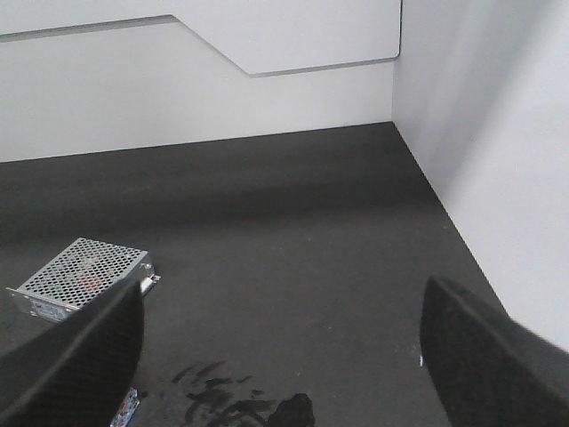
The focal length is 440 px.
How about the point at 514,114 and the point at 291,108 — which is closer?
the point at 514,114

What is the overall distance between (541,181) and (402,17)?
18.23 inches

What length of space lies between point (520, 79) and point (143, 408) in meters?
0.44

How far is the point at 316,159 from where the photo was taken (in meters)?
0.76

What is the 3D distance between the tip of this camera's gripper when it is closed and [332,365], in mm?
319

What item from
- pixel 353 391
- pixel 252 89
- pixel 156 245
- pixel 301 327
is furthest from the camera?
pixel 252 89

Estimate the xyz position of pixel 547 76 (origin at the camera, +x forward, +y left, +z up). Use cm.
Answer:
(34.4, -20.5, 9.6)

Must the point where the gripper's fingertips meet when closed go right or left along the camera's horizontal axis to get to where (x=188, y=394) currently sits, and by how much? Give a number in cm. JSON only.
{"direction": "left", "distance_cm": 8.6}

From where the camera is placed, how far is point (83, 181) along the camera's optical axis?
78.4 centimetres

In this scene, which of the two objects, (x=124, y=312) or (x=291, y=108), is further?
(x=291, y=108)

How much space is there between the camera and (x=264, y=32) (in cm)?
73.2

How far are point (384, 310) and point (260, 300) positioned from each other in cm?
13.4

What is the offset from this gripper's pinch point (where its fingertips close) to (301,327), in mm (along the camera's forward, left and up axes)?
(331, -19, -101)

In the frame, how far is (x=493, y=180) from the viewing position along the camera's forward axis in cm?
44.6

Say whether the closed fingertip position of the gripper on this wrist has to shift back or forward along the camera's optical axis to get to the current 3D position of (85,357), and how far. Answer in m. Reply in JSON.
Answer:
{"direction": "back", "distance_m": 0.034}

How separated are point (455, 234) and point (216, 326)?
0.31m

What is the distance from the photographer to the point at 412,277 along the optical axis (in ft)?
1.62

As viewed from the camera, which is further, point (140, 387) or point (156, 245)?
point (156, 245)

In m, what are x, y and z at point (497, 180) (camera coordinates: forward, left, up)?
(0.439, -0.213, 0.020)

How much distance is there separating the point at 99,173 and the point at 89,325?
772 mm

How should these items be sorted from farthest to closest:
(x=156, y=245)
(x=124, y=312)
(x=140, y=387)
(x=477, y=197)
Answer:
(x=156, y=245)
(x=477, y=197)
(x=140, y=387)
(x=124, y=312)

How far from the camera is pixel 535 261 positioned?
0.38 m

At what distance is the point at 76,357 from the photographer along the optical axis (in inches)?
3.27

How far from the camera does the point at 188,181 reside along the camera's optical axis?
73.9 cm

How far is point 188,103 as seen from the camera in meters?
0.83

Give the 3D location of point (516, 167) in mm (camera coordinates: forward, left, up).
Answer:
(402, -212, 30)

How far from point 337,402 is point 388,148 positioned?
1.590ft
